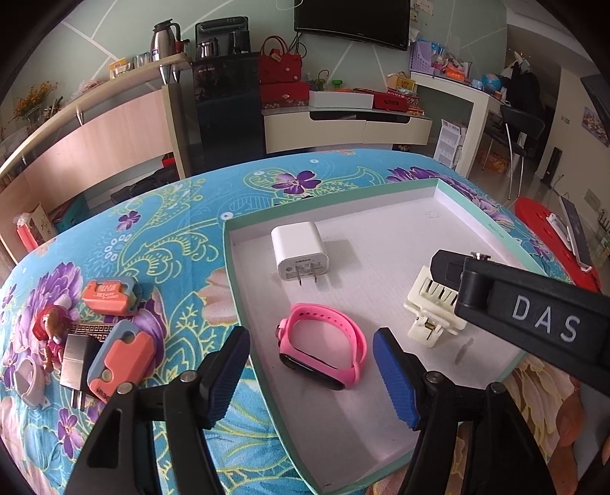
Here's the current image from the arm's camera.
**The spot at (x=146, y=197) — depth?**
0.285 m.

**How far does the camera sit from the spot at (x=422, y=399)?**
0.065 m.

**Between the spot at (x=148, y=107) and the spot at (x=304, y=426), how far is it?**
1.435 m.

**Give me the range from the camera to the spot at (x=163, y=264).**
0.209 m.

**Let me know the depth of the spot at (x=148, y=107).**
0.786 m.

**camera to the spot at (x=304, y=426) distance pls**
0.120 m.

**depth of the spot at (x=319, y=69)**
1.153 m.

